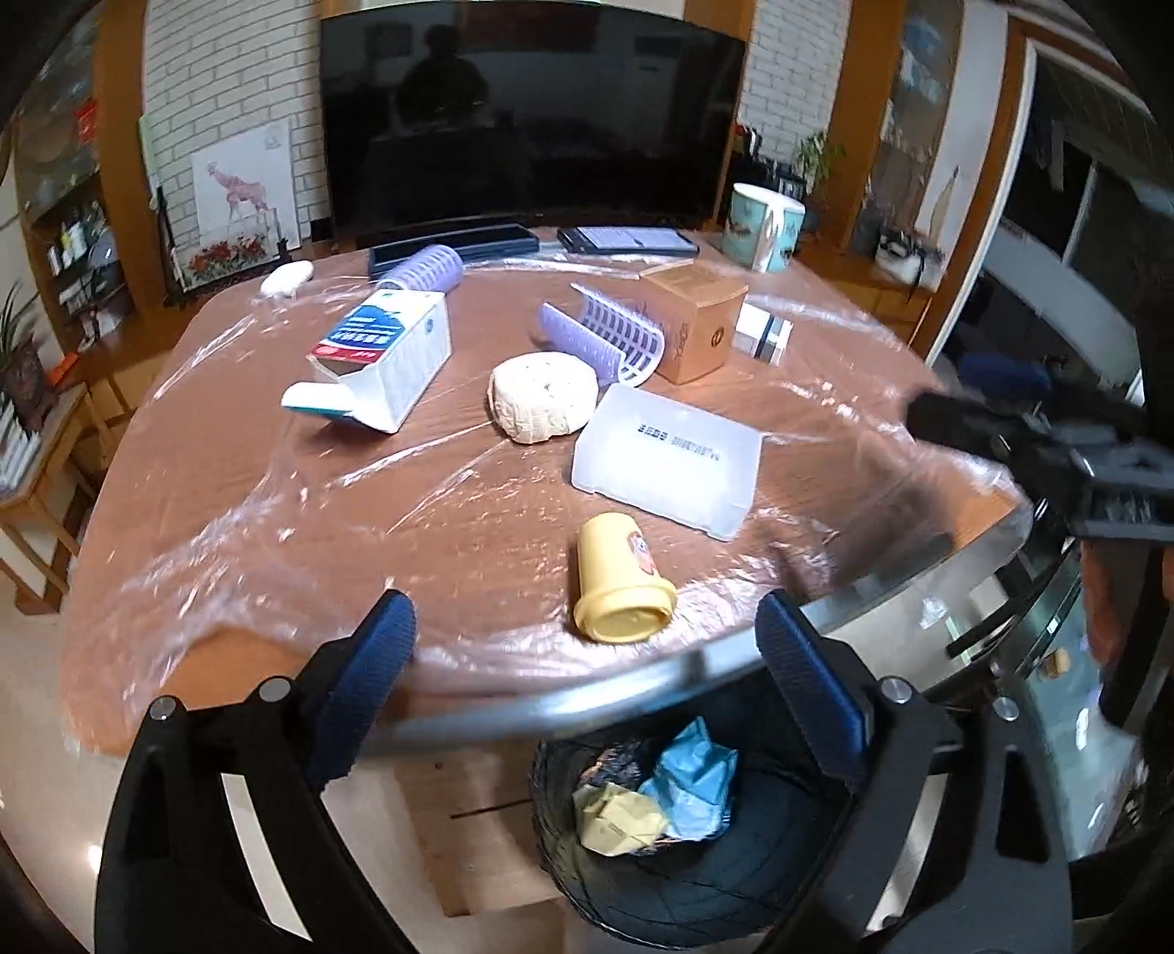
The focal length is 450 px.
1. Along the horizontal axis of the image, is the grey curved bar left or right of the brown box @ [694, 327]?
Left.
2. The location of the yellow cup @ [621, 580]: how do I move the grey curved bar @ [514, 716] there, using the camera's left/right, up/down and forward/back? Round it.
Right 3 centimetres, up 4 centimetres, forward 2 centimetres.
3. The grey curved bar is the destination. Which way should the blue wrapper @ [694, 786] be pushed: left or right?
Left.
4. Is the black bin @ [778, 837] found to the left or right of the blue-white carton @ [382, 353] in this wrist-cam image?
Right.
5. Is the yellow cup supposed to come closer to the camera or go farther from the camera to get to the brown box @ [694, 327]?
Farther.
